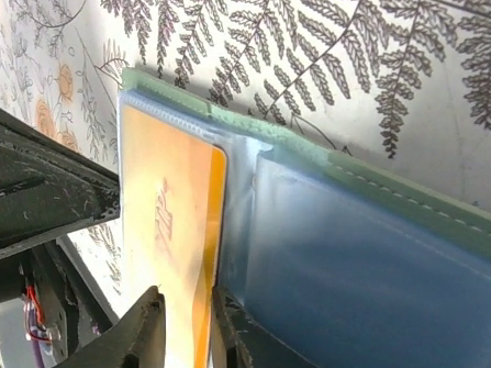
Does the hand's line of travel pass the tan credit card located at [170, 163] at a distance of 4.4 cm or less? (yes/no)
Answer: yes
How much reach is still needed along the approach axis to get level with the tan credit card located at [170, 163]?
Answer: The tan credit card located at [170, 163] lies ahead of the gripper tips, along the gripper axis, by 31 mm.
